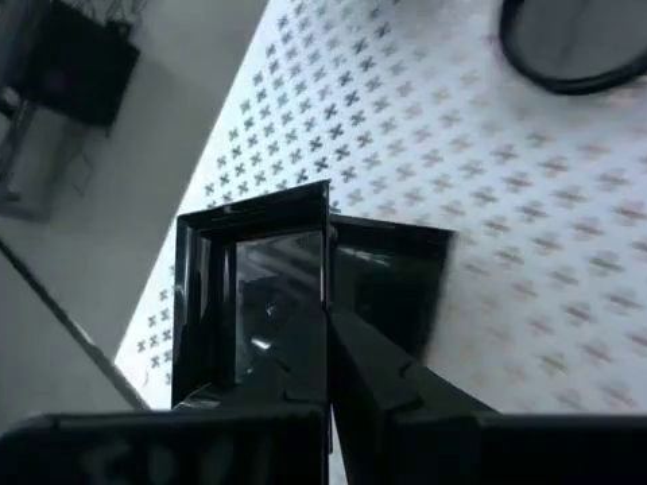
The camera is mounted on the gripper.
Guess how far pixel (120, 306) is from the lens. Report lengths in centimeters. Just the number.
179.9

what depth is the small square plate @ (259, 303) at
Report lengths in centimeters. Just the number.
12.7

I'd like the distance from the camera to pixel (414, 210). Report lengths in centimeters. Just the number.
16.7

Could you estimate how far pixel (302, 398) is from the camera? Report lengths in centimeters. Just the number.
6.2

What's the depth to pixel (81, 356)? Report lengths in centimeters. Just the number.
189.3

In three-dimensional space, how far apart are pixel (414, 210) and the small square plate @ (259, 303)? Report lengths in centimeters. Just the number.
7.2

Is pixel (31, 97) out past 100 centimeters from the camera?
yep

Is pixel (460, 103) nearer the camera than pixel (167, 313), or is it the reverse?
pixel (460, 103)

